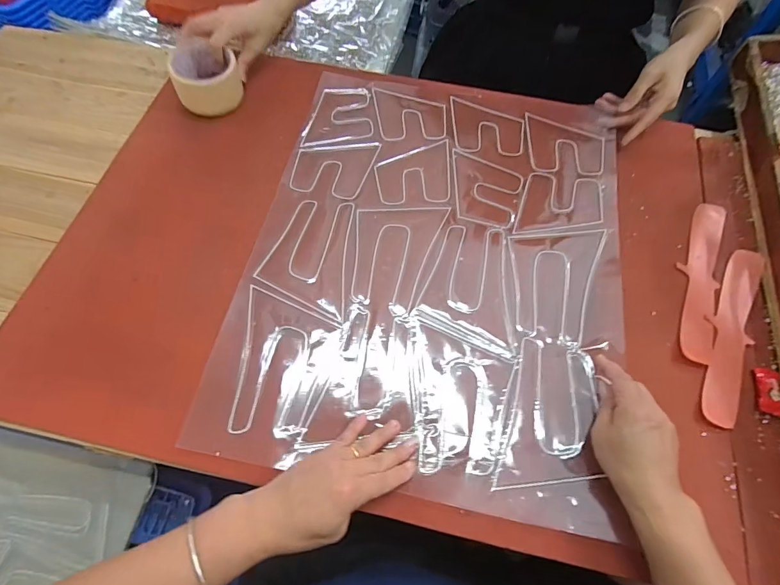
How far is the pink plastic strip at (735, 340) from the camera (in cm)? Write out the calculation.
Opposite edges: (744, 250), (717, 426)
True span ≈ 20.3 cm
Apparent span = √((744 - 717)² + (426 - 250)²) = 178 px
Focal length ≈ 410 px
Depth = focal length × true span / apparent span = 410 × 20.3 / 178 = 46.8 cm
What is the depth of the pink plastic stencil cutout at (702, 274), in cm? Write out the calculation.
Opposite edges: (705, 203), (691, 361)
True span ≈ 19.2 cm
Apparent span = √((705 - 691)² + (361 - 203)²) = 159 px
Depth = focal length × true span / apparent span = 410 × 19.2 / 159 = 49.5 cm
